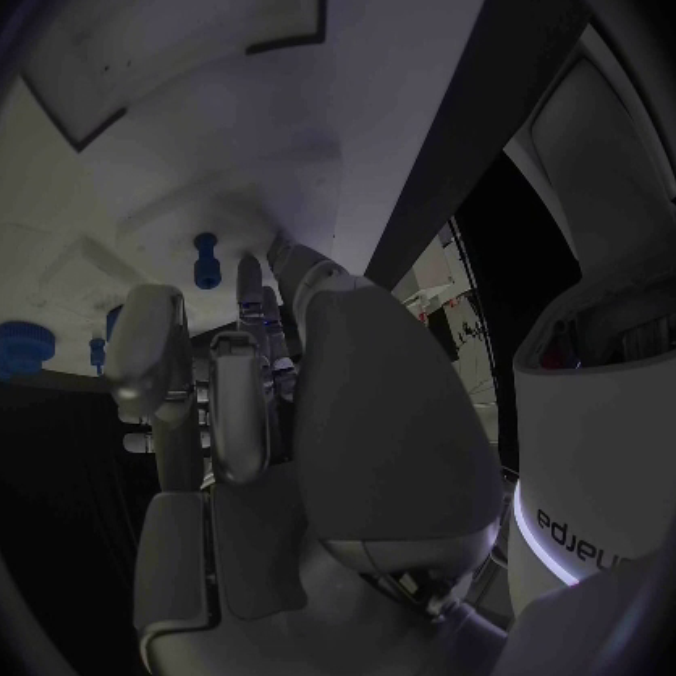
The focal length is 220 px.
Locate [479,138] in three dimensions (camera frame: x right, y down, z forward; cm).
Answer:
(9.1, -9.9, 9.8)

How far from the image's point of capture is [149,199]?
6.0 cm

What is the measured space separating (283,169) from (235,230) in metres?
0.038

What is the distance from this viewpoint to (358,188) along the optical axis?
111 millimetres

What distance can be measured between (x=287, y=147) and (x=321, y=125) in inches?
0.61

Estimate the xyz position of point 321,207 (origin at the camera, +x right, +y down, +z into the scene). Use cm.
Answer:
(-0.8, -5.5, 10.6)

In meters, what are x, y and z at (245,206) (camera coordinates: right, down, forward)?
(-0.041, -0.047, 0.084)

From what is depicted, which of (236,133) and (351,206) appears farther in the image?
(351,206)

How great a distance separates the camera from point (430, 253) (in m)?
1.364

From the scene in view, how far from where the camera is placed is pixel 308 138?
73 mm

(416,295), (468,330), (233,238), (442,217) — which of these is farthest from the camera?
(468,330)

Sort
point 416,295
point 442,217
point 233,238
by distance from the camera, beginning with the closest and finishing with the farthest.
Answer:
point 233,238, point 442,217, point 416,295

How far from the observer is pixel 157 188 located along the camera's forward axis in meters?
0.059

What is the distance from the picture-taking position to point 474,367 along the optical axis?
9.550 ft

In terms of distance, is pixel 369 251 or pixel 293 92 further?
pixel 369 251

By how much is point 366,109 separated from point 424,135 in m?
0.040

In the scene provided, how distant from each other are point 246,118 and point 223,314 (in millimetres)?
159

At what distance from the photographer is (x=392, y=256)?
0.218 meters

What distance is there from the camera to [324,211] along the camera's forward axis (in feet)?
0.360

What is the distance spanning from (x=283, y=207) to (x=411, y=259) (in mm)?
196

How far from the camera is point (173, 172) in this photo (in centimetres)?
5.8

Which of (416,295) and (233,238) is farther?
(416,295)

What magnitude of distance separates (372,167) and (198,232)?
0.092 metres
